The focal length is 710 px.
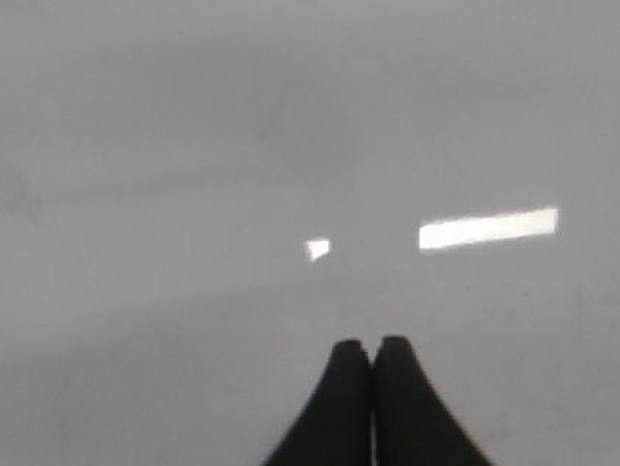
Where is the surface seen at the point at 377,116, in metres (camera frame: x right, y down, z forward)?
(0.017, -0.029, 0.175)

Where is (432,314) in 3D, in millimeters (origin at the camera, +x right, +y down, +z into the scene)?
(31, 20, 178)

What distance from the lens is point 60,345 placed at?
0.616 ft

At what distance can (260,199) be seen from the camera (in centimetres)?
18.0

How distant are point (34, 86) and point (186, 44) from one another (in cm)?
3.9

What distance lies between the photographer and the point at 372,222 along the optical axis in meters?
0.178

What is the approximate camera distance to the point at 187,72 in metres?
0.179

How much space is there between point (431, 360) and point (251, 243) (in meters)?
0.054

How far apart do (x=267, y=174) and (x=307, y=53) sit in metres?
0.032

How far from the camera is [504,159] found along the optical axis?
17.3 cm

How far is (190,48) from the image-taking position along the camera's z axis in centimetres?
17.9

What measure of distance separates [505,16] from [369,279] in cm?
7.3

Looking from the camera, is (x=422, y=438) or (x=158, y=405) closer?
(x=422, y=438)

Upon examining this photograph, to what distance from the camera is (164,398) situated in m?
0.186

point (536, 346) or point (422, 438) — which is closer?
point (422, 438)

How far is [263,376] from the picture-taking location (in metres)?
0.183

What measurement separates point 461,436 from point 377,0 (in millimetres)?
121

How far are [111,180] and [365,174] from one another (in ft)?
0.208

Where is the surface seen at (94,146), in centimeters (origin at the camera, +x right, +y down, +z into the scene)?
(-5.3, -2.2, 18.3)

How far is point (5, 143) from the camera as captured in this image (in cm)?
18.5
